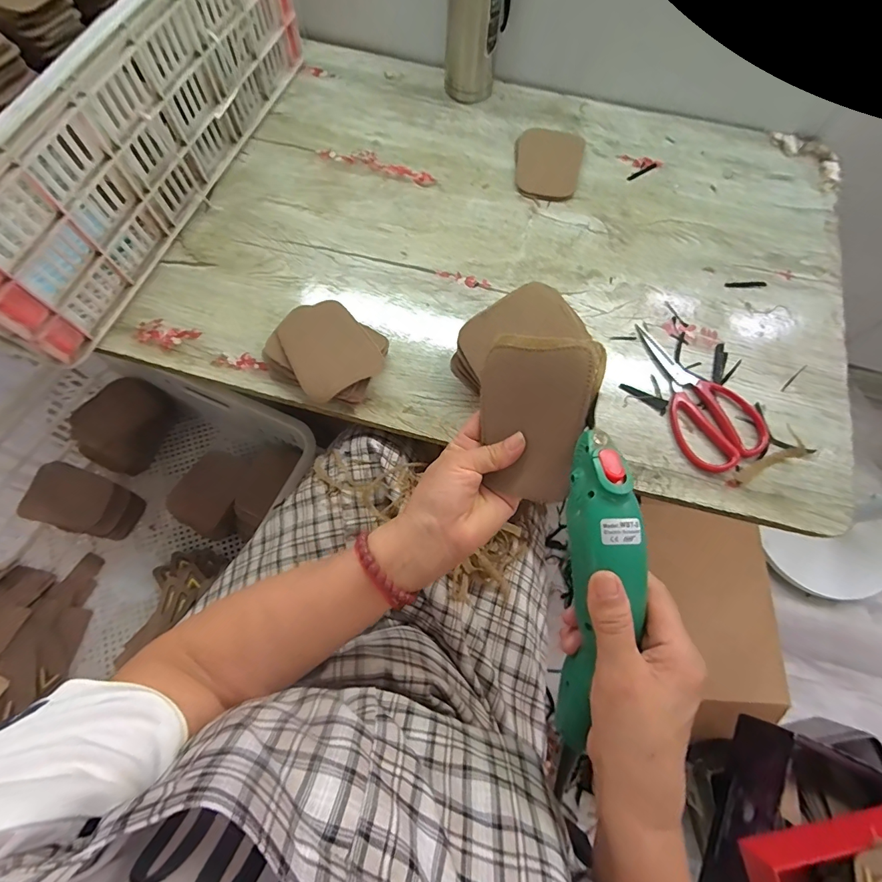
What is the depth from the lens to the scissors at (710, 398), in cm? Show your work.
Opposite edges: (638, 338), (770, 433)
True span across the line of sight ~ 18.5 cm
Span in the image = sqrt((770 - 638)**2 + (433 - 338)**2) = 163 px
Focal length ~ 420 px
Distance = focal length * true span / span in the image = 420 * 18.5 / 163 = 47.7 cm
